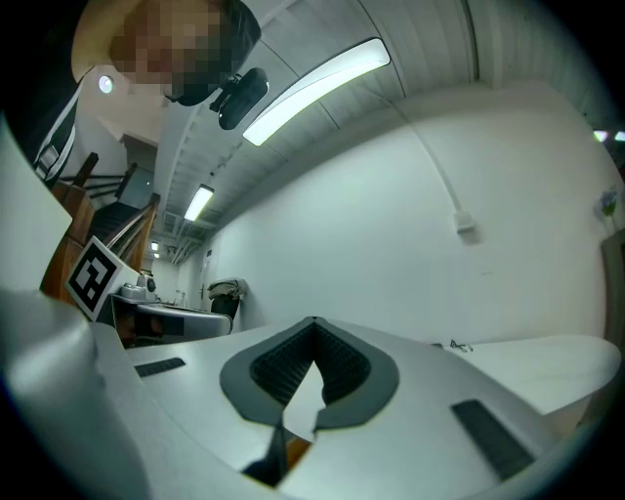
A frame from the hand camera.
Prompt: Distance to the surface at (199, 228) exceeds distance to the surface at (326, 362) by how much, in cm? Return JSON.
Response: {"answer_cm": 296}

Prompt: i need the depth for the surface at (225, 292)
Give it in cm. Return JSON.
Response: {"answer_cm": 115}

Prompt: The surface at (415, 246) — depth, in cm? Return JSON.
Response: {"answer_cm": 66}

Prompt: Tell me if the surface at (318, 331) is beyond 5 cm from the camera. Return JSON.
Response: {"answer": true}

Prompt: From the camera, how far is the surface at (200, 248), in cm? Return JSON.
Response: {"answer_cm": 337}

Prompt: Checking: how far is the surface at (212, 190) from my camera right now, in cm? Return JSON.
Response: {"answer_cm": 158}

